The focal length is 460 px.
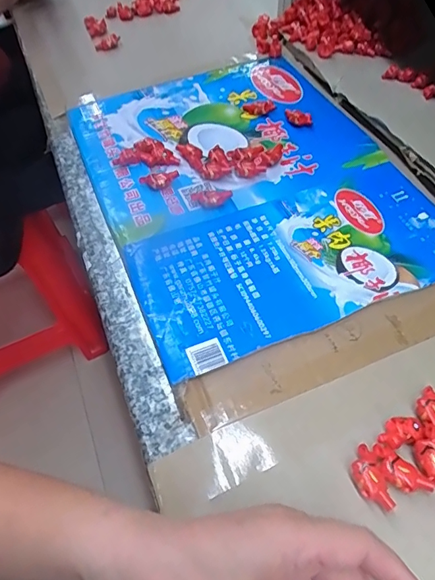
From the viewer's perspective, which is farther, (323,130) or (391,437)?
(323,130)

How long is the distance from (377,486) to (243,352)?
124mm

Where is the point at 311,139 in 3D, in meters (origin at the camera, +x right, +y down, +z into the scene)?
(0.103, -0.165, 0.494)

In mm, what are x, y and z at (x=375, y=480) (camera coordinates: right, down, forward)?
(96, 115, 278)

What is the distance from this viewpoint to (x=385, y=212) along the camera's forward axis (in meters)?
0.429

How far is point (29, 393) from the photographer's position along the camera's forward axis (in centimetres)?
118.2

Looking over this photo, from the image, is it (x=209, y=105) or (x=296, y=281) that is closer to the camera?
(x=296, y=281)

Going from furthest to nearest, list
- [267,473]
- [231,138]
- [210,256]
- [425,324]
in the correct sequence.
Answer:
[231,138] → [210,256] → [425,324] → [267,473]

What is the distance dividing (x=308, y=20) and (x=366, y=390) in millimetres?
507

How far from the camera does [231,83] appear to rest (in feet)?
1.883

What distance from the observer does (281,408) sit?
321mm

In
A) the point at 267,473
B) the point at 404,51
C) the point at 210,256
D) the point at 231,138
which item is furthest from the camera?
the point at 404,51

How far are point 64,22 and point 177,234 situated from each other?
0.547 metres

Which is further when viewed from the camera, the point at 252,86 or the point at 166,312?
the point at 252,86

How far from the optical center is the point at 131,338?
366 millimetres

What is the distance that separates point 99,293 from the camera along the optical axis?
39.5cm

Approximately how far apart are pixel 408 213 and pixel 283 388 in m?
0.218

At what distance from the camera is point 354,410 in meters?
0.318

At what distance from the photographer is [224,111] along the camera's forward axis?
1.744 ft

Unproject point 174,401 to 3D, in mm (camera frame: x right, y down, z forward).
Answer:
(-31, 80, 333)

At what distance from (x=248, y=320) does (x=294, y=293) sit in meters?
0.048

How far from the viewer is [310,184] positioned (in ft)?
1.491

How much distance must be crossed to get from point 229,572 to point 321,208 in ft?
1.049
